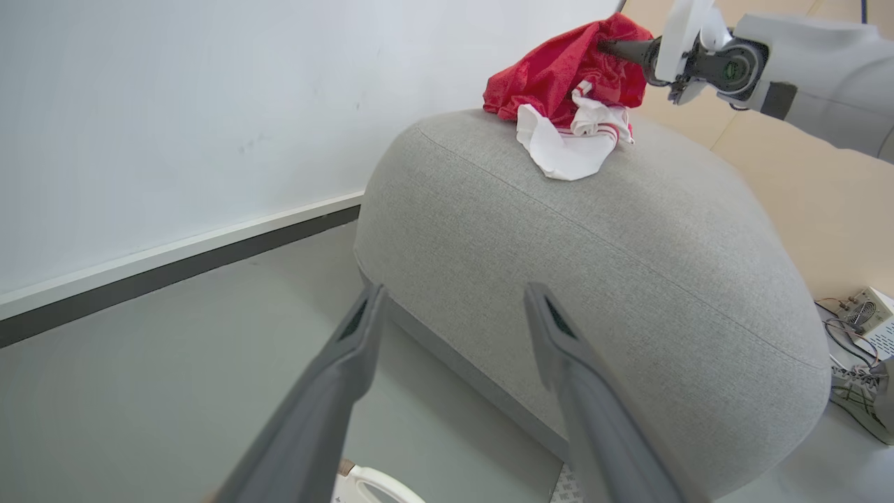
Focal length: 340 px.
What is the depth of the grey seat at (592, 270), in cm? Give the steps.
Real size ≈ 50.7 cm
Endpoints: (413, 125), (802, 439)
Size in the image = √((802 - 413)² + (439 - 125)²) = 500 px
Depth = focal length · real size / size in the image = 340 · 50.7 / 500 = 34.5 cm
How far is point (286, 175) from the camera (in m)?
0.578
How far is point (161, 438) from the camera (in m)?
0.361
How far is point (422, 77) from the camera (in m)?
0.700
